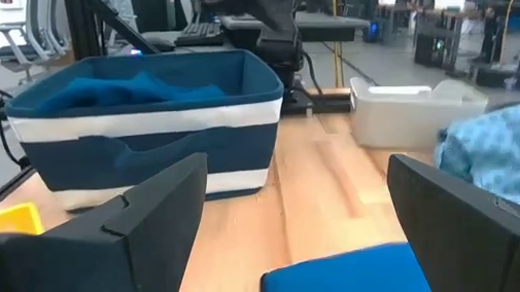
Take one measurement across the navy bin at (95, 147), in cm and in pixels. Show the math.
True size ≈ 25.1 cm
Edges: (10, 123), (276, 123)
Size in the image = 276 − 10 = 266 px
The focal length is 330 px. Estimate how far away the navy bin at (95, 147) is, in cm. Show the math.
Distance = focal length × true size / size in the image = 330 × 25.1 / 266 = 31.1 cm
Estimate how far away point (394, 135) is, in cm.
51.6
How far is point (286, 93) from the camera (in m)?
0.672
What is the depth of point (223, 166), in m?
0.369
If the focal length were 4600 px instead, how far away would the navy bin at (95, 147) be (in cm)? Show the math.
Distance = focal length × true size / size in the image = 4600 × 25.1 / 266 = 434.1 cm
